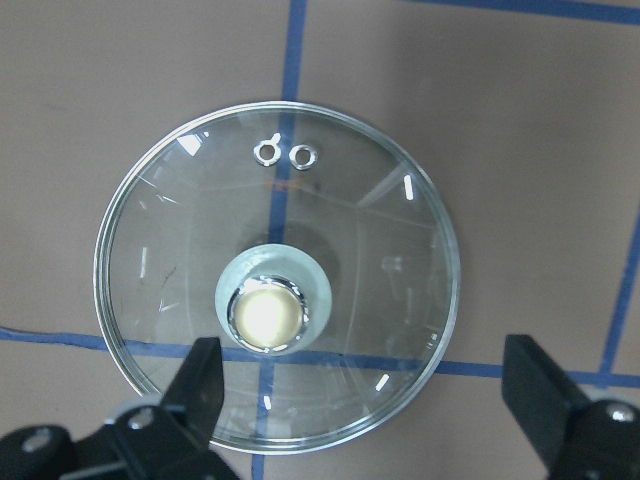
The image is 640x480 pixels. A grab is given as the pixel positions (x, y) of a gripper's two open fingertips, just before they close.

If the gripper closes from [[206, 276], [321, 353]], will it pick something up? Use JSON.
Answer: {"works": true}

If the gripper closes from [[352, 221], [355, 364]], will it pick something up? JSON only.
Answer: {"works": false, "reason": "misses"}

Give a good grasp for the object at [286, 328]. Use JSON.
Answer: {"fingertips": [[212, 256], [329, 351]]}

